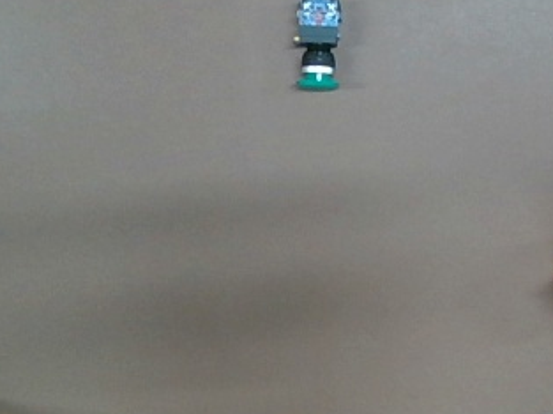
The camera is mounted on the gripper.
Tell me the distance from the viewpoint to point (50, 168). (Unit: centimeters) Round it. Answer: 67 centimeters
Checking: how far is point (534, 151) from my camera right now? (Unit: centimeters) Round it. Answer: 60 centimeters
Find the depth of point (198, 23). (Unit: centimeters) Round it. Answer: 63 centimeters
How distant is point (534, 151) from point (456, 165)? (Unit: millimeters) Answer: 72 millimeters
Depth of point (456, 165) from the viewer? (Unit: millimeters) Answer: 611 millimeters
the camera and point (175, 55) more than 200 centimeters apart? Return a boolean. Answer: false
